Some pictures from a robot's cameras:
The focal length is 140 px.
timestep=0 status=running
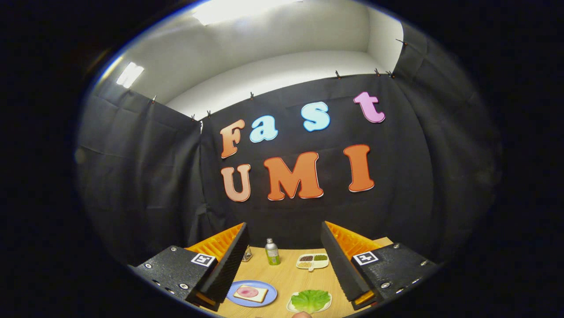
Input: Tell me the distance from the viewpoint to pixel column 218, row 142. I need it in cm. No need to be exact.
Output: approx. 117 cm
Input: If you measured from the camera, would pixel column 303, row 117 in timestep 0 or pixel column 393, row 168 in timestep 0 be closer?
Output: pixel column 393, row 168 in timestep 0
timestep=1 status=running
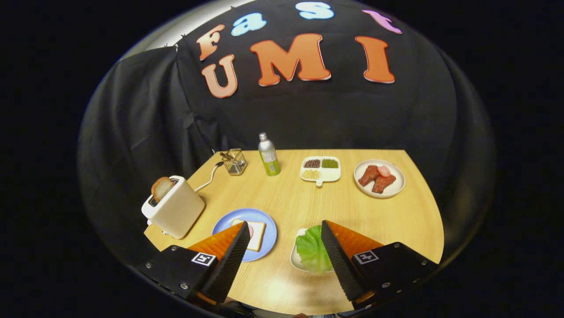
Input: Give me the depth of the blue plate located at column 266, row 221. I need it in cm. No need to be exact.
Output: approx. 39 cm
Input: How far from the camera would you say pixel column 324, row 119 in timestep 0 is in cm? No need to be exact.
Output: approx. 86 cm
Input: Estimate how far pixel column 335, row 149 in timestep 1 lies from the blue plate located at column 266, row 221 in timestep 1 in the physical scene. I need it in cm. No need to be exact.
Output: approx. 56 cm
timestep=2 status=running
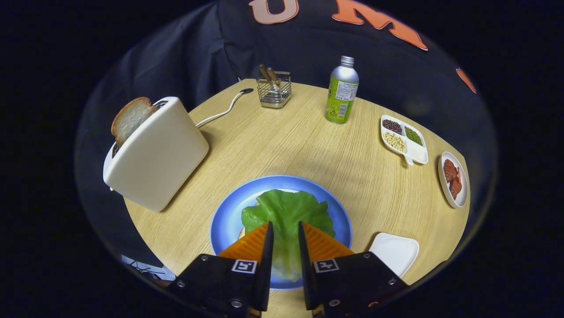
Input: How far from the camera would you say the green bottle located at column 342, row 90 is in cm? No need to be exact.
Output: approx. 25 cm
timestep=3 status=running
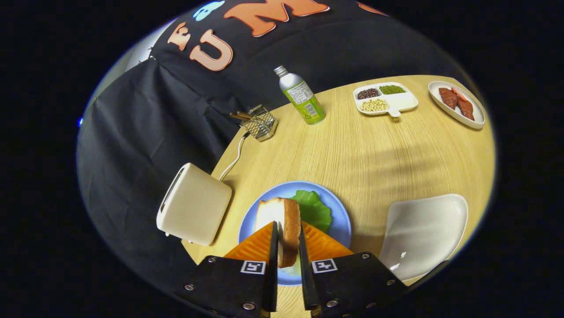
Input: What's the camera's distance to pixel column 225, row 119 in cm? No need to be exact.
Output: approx. 95 cm
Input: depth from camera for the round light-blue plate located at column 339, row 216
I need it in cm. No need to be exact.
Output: approx. 17 cm
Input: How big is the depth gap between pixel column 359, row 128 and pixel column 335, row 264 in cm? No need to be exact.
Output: approx. 21 cm
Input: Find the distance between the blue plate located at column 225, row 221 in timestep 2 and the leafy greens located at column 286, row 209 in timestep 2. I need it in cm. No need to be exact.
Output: approx. 10 cm
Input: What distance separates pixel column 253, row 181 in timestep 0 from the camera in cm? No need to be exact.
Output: approx. 100 cm
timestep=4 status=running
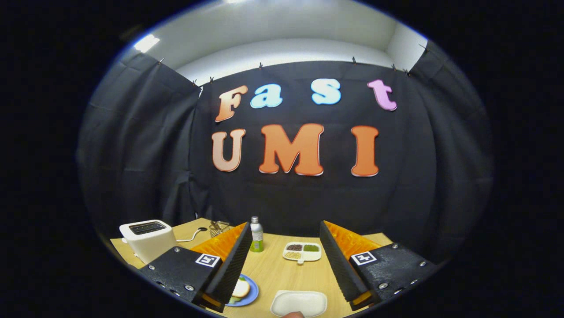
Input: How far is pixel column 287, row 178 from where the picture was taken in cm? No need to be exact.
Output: approx. 79 cm
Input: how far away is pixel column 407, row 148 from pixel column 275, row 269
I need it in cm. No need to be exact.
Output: approx. 94 cm
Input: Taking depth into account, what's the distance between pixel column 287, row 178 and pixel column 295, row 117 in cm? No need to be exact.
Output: approx. 40 cm
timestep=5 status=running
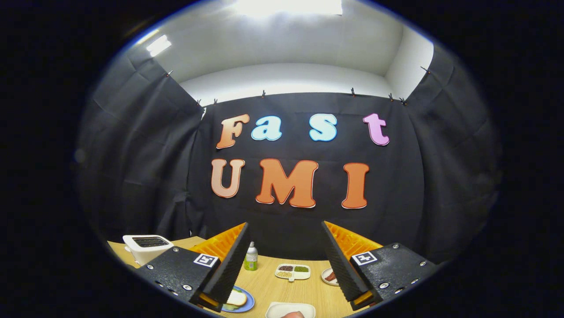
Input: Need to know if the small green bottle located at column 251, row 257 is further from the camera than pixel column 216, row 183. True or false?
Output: false
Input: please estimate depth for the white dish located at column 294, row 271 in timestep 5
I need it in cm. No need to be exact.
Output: approx. 49 cm
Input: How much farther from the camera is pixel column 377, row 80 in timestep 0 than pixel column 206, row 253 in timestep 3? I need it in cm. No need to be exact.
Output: 46 cm
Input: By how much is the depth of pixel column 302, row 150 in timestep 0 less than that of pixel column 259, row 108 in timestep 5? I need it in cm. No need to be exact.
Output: 16 cm
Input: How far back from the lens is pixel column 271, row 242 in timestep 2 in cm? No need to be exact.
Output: approx. 11 cm
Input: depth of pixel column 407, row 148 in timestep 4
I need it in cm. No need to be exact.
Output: approx. 61 cm
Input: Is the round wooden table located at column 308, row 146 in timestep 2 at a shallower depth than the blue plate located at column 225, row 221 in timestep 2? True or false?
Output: false
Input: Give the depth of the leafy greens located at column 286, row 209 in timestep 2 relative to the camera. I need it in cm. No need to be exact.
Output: approx. 19 cm
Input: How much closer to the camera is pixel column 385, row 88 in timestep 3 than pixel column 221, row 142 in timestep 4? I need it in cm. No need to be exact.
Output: 69 cm
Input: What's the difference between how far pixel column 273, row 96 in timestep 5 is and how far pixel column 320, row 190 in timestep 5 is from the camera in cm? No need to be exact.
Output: approx. 27 cm
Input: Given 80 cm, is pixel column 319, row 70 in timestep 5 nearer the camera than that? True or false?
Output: false
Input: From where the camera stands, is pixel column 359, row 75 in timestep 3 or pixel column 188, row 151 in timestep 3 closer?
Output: pixel column 359, row 75 in timestep 3
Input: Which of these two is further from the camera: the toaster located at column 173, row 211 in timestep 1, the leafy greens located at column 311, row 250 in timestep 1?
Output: the toaster
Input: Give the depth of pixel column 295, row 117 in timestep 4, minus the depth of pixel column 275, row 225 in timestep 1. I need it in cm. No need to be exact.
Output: 40 cm
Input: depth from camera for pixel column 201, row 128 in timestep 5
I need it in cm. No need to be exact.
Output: approx. 116 cm
